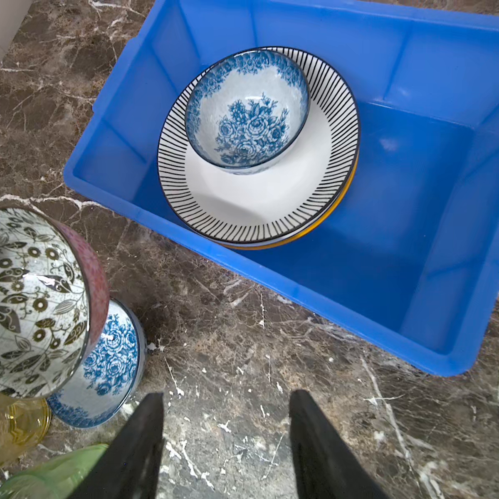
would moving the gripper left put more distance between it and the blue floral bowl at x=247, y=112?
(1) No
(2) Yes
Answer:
(2)
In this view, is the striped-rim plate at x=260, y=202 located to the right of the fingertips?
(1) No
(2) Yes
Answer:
(2)
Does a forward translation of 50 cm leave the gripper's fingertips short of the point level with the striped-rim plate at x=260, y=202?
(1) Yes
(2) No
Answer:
(2)
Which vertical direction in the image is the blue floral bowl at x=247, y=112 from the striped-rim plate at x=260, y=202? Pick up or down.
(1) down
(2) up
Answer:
(2)
